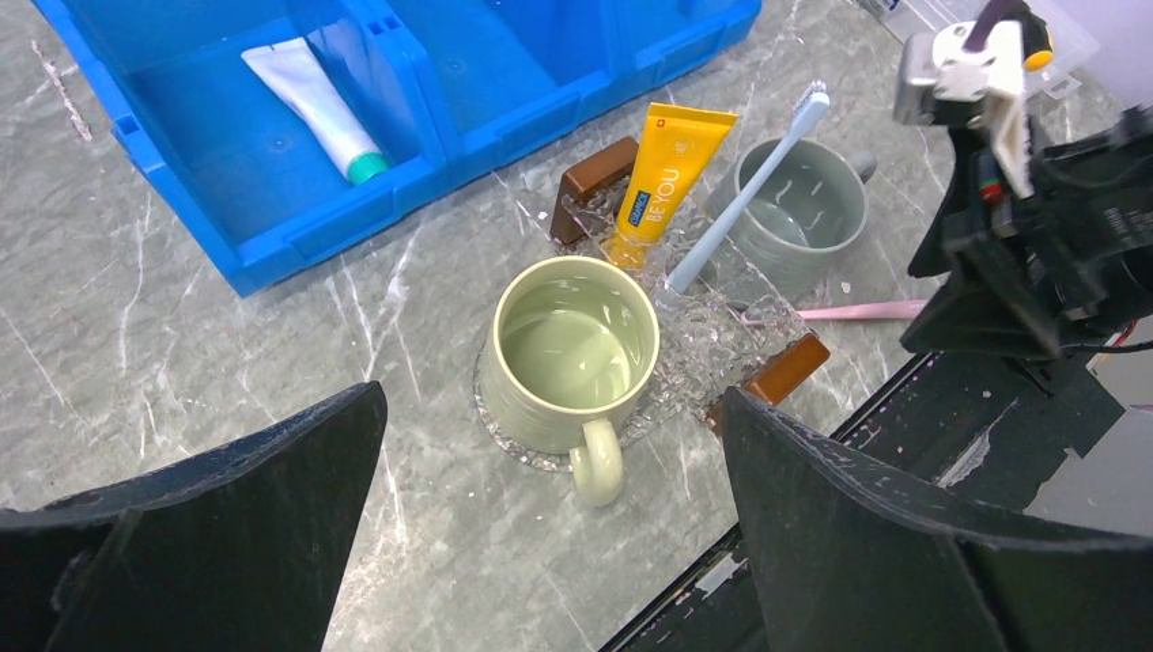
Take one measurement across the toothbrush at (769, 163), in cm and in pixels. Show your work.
True span ≈ 14.3 cm
Edge pixels: (677, 289), (826, 87)
Span in the image = sqrt((826 - 677)^2 + (289 - 87)^2) = 251 px
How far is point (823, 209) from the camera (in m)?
0.420
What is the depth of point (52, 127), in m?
0.413
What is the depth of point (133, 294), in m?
0.377
